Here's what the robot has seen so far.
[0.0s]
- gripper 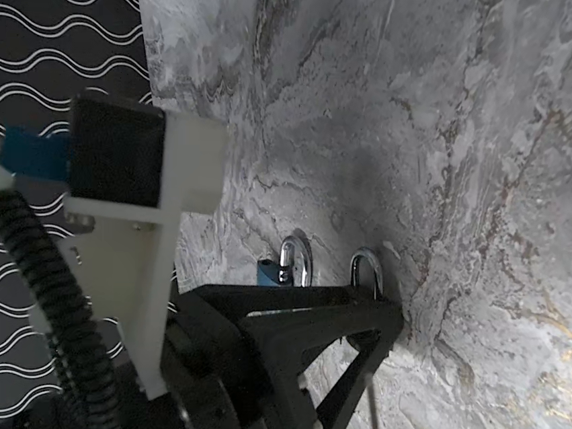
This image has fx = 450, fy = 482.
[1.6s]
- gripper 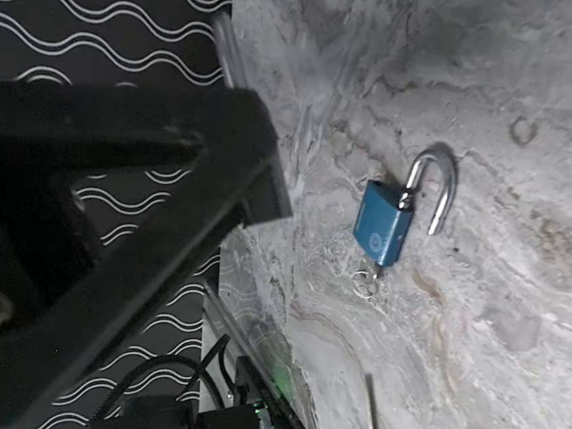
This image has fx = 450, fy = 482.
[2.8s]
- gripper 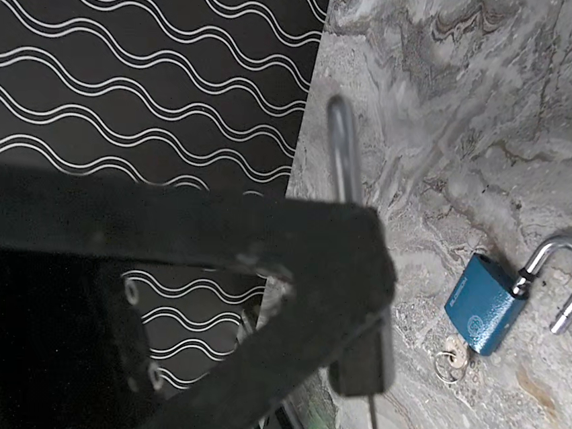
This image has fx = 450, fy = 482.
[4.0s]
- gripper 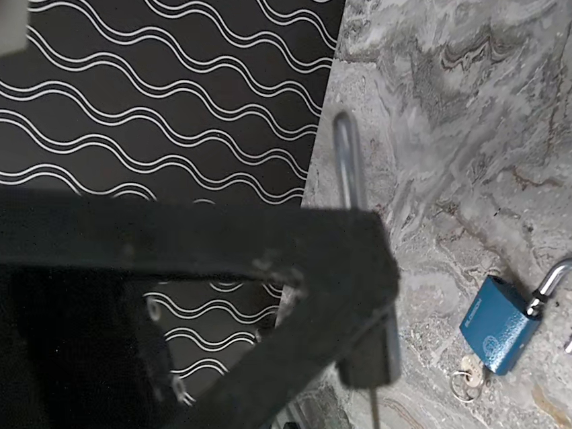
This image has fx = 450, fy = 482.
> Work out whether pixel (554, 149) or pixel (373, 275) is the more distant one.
pixel (554, 149)
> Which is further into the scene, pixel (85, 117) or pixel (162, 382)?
pixel (85, 117)
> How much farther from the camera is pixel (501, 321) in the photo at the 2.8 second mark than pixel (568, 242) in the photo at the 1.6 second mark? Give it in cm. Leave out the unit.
4.1
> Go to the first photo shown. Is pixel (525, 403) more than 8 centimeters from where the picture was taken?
yes
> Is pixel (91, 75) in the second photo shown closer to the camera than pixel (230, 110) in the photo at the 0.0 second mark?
no
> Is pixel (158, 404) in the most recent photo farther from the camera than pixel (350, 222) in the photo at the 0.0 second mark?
no
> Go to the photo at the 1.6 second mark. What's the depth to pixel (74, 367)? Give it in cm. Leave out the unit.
9.7
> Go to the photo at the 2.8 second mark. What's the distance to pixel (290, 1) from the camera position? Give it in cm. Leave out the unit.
60.4
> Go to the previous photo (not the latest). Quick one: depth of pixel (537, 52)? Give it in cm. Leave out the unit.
22.0
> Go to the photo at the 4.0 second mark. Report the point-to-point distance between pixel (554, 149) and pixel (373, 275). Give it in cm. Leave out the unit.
18.9
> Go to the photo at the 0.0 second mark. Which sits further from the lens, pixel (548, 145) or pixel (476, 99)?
pixel (476, 99)
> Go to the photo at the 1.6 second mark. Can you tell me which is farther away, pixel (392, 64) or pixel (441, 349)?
pixel (392, 64)
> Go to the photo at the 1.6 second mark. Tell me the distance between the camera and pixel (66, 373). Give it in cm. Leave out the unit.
9.6
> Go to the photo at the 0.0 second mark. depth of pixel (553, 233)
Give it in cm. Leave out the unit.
12.8
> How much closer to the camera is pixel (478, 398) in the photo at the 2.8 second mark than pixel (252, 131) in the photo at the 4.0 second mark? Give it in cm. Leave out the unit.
41.1
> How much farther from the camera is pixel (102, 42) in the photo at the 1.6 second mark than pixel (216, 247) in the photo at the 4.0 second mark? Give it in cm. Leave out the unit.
54.2
